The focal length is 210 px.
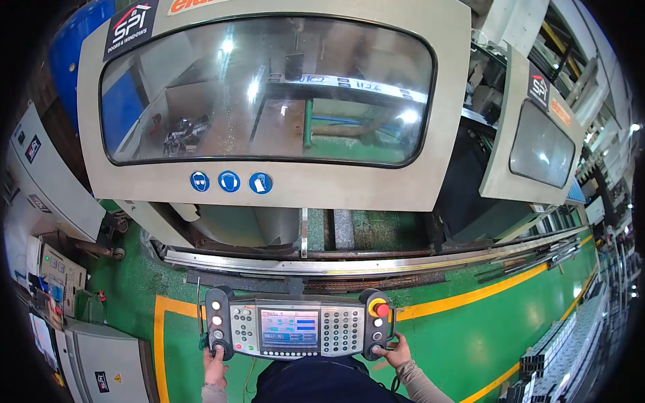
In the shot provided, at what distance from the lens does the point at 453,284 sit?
5.076 feet

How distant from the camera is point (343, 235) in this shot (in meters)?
1.543

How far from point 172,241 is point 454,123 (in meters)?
1.212

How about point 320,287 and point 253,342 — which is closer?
point 253,342

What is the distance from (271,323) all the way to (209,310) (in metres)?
0.182

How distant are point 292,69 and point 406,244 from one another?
1.688m

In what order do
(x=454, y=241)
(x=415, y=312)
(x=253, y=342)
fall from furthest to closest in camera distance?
(x=415, y=312), (x=454, y=241), (x=253, y=342)

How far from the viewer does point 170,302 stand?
125.9cm

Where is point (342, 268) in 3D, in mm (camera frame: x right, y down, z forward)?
(106, 349, 1065)

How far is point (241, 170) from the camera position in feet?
1.221

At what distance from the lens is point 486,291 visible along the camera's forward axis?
1.406 m

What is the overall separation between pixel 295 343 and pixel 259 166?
48.4 centimetres

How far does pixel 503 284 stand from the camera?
150.8 cm

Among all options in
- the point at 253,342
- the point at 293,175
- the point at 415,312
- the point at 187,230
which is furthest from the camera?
the point at 415,312

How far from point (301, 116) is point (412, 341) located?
66.83 inches

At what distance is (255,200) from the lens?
1.351ft

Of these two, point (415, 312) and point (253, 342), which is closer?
point (253, 342)

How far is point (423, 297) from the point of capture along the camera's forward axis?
1.481 meters

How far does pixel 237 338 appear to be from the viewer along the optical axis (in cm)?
47.8

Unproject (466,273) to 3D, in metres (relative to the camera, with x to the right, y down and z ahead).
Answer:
(1.420, 0.714, 1.641)

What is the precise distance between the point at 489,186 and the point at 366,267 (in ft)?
2.466

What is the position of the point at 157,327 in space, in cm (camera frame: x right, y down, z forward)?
(-139.8, 104.9, 111.9)
